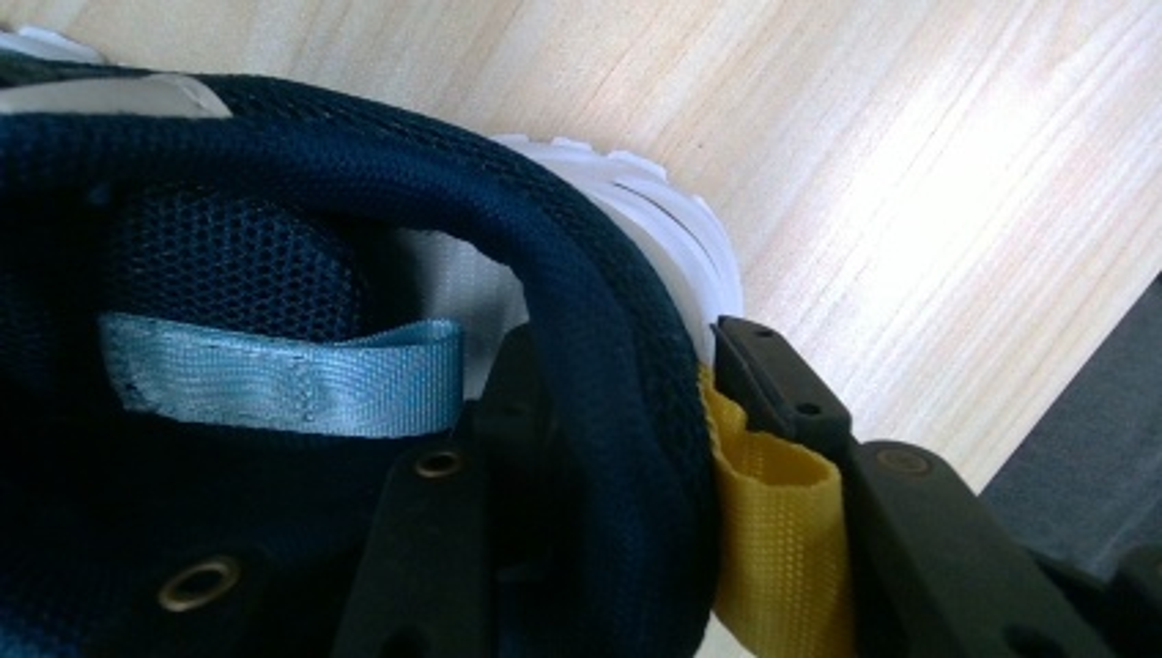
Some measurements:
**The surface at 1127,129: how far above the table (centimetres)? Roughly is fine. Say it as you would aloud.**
zero centimetres

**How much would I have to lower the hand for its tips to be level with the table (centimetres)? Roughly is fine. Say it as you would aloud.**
four centimetres

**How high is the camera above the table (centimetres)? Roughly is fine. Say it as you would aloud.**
fifteen centimetres

